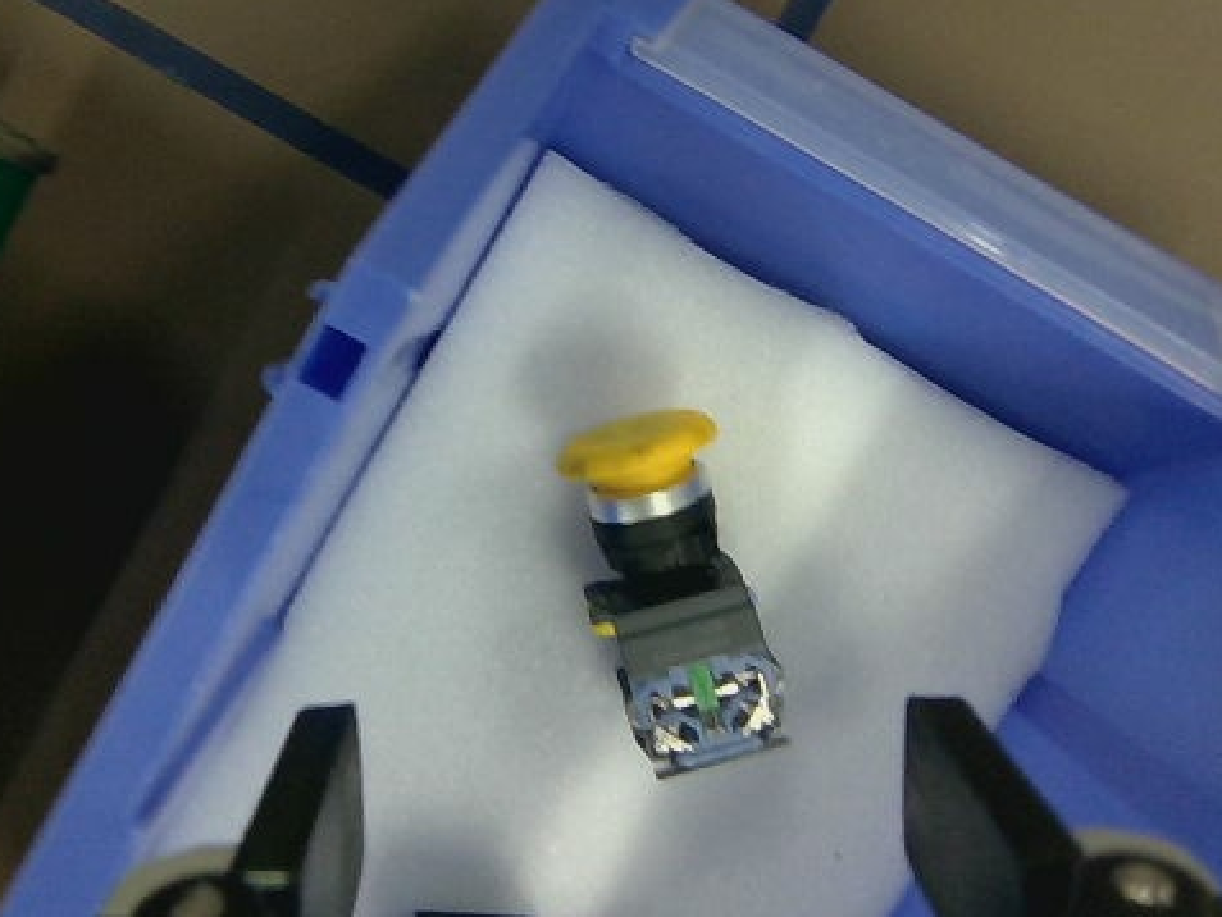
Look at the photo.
Which side of the blue bin at <1187, 708> would you tap to send it toward the middle of the picture, left or right? -> right
If the camera wanted to lean toward the blue bin at <1187, 708>, which way would it lean, right or left? -> right
